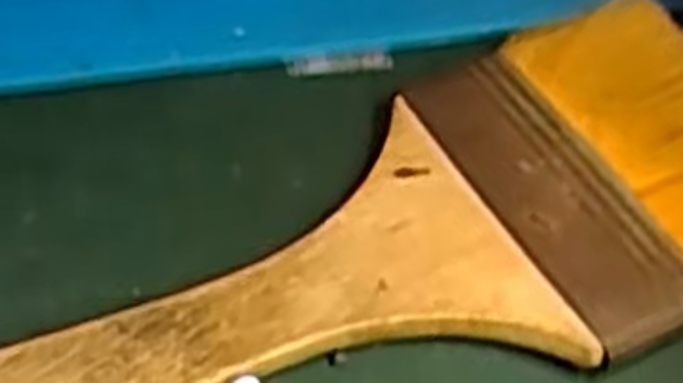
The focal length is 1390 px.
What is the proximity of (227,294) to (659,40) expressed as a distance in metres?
0.092

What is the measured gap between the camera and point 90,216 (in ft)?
0.770

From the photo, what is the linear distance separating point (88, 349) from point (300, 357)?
3.3 centimetres

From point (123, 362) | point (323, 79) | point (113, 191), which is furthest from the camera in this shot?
point (323, 79)

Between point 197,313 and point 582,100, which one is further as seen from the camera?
point 582,100

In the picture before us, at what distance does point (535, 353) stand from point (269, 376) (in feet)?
0.138

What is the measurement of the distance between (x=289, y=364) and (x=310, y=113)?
0.057 metres

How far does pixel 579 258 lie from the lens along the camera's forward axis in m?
0.230

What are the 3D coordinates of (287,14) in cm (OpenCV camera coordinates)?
(-1.0, -3.3, 26.2)

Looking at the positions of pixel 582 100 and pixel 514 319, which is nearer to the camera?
pixel 514 319

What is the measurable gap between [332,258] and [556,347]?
0.038 m

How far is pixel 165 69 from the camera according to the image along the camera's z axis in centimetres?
25.7

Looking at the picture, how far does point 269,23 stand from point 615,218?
2.83 inches

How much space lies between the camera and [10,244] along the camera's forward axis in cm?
23.1

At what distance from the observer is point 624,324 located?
22.1 centimetres

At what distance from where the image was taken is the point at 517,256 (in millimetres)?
230

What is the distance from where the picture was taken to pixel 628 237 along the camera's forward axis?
0.231m

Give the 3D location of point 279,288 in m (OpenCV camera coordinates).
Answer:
(-0.010, 0.016, 0.221)

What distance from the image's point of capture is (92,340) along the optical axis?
0.701 ft

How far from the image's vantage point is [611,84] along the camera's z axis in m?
0.251

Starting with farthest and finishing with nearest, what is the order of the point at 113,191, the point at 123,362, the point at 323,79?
1. the point at 323,79
2. the point at 113,191
3. the point at 123,362

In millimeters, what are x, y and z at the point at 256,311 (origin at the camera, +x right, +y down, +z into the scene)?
(-13, 19, 217)
